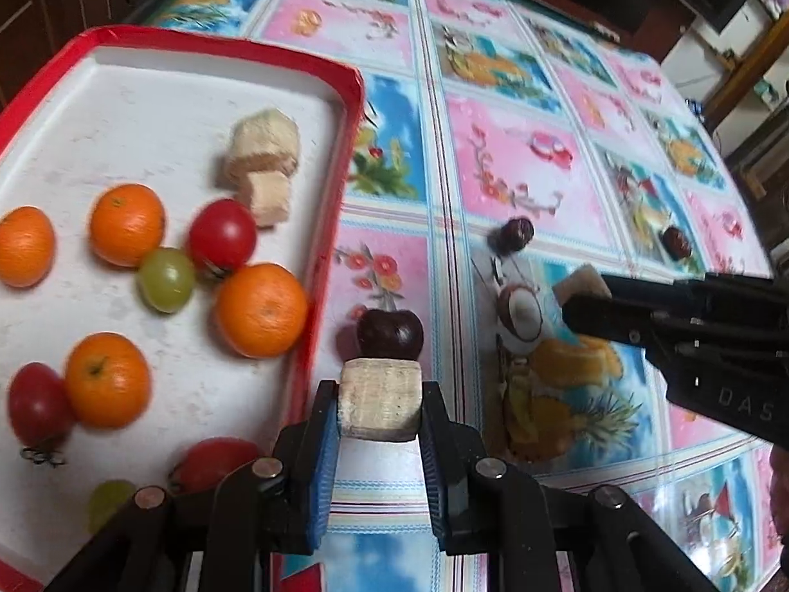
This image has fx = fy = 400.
Question: will need to grip the pale sugarcane chunk at (381,393), how wide is it
Answer: 0.023 m

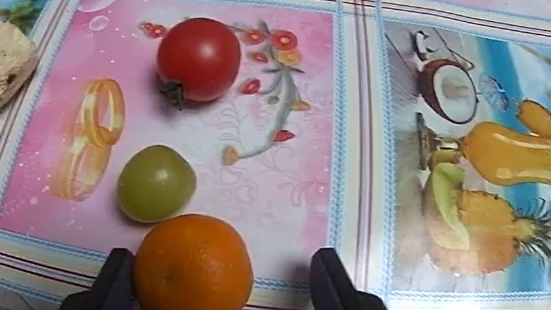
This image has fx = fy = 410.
Question: will need to grip the red tomato at (198,58), how wide is it
Answer: 0.031 m

